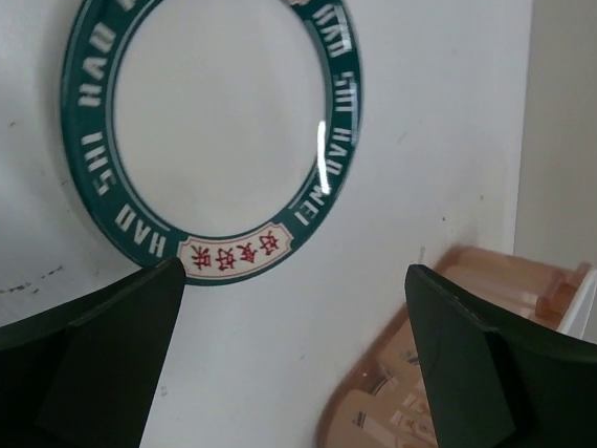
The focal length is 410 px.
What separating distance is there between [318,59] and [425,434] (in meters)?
0.332

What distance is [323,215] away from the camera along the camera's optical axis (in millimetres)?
305

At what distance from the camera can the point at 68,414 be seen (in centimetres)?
8.2

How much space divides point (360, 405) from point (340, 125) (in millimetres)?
290

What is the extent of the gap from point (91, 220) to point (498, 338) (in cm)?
19.6

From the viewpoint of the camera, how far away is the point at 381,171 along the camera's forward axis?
0.383 m

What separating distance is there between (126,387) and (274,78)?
201 mm

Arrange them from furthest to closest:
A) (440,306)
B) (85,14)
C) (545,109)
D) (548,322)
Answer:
(545,109)
(548,322)
(85,14)
(440,306)

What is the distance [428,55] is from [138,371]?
14.65 inches

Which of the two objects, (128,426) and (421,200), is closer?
(128,426)

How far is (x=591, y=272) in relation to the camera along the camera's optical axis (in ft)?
1.498

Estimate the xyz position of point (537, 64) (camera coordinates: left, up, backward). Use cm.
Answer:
(-33.7, 22.4, -56.4)

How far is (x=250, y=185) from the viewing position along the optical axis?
0.882ft

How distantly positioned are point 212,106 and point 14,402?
0.619 ft

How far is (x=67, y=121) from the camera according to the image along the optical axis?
0.564 ft

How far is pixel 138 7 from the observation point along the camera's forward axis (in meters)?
0.184

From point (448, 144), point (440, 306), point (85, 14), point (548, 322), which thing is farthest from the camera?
point (448, 144)

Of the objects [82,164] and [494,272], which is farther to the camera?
[494,272]

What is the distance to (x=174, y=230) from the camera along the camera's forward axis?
9.27 inches

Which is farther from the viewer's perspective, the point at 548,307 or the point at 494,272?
the point at 494,272

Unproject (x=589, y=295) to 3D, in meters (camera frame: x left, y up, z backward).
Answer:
(-0.376, -0.092, -0.517)

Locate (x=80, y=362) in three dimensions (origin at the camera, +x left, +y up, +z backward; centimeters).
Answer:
(4.5, -2.9, -8.6)

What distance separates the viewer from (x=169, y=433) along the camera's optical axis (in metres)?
0.293
